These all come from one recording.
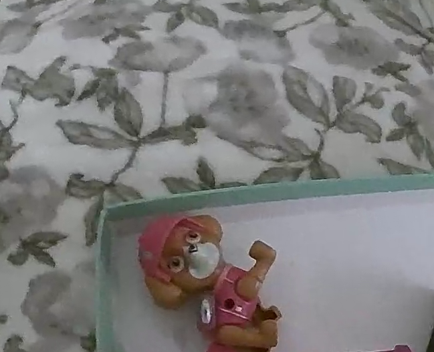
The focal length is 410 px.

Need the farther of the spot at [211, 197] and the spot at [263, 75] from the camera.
The spot at [263, 75].

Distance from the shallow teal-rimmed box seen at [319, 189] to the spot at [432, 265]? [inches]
Roughly 3.3 inches.

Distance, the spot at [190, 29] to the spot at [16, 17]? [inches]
Roughly 6.7 inches.

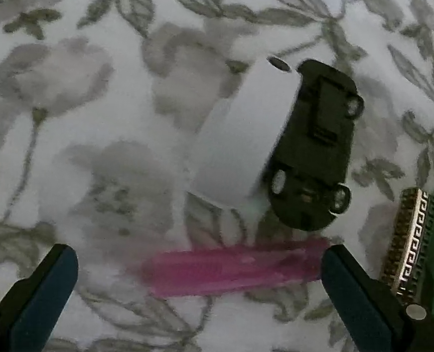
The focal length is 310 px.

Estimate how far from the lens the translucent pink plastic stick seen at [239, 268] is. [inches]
Roughly 5.0 inches.

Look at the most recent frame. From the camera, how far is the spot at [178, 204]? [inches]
Roughly 5.3 inches.

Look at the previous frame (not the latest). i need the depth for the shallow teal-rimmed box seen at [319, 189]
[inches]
Roughly 8.4 inches.

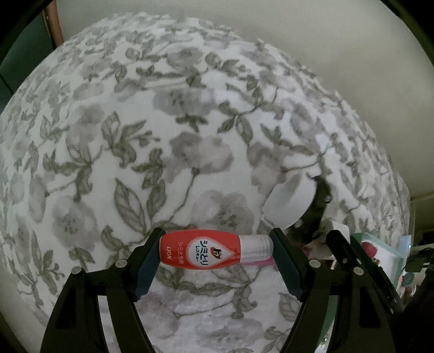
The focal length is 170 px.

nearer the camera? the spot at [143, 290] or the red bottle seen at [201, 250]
The spot at [143, 290].

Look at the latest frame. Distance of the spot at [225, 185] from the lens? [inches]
Roughly 6.5 inches.

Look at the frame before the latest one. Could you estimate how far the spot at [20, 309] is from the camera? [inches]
Roughly 2.6 inches.

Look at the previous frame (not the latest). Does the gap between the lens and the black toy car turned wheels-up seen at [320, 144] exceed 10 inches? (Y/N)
N.

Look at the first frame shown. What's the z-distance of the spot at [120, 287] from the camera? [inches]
Roughly 8.0 inches.

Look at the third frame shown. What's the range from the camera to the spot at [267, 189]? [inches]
Roughly 6.8 inches.

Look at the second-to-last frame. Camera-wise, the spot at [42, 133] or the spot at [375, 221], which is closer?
The spot at [42, 133].

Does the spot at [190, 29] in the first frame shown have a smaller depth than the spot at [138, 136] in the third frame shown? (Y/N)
N.

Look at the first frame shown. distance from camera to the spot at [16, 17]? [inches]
Roughly 13.2 inches.

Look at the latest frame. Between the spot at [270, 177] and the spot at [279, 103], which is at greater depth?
The spot at [279, 103].

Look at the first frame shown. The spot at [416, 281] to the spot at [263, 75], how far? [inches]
Roughly 6.7 inches.

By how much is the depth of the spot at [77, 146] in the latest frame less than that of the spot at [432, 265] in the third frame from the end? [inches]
2.8 inches.

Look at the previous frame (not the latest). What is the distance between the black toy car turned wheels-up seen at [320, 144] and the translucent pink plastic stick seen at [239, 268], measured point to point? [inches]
Roughly 2.4 inches.

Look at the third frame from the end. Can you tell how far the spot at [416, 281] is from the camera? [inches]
Roughly 8.2 inches.

